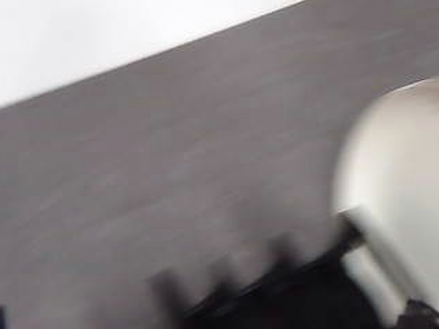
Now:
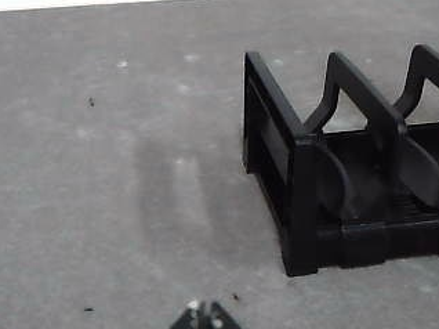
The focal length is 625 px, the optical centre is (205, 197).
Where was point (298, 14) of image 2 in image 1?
[188, 91]
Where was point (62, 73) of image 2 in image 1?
[8, 232]
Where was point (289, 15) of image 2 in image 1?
[180, 96]
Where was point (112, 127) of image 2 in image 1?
[66, 300]
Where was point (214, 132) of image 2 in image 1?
[145, 288]
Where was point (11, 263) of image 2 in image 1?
out of view
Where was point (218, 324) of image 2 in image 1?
on the gripper
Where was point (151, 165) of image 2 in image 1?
out of view
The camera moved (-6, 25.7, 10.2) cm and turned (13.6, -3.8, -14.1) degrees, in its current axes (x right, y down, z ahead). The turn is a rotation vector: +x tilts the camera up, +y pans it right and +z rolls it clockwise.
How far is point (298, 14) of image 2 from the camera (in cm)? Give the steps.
In image 1: (188, 91)
Lens distortion: small
Without the rotation = (188, 91) rotated by (-13.6, 3.8, 14.1) degrees = (237, 243)
Disparity in y = 243 - 14 = 229 px
Pixels from centre = 243 - 197 = 46 px
Depth = (focal length × move down - pixels from centre × move ahead) / disparity = (625 × 25.7 - 46 × 10.2) / 229 = (16062.5 - 469.2) / 229 = 15593.3 / 229 = 68.1 cm
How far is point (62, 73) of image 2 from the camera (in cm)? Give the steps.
In image 1: (8, 232)
Lens distortion: small
Without the rotation = (8, 232) rotated by (-13.6, 3.8, 14.1) degrees = (26, 336)
Disparity in y = 336 - 73 = 263 px
Pixels from centre = 336 - 197 = 139 px
Depth = (focal length × move down - pixels from centre × move ahead) / disparity = (625 × 25.7 - 139 × 10.2) / 263 = (16062.5 - 1417.8) / 263 = 14644.7 / 263 = 55.7 cm
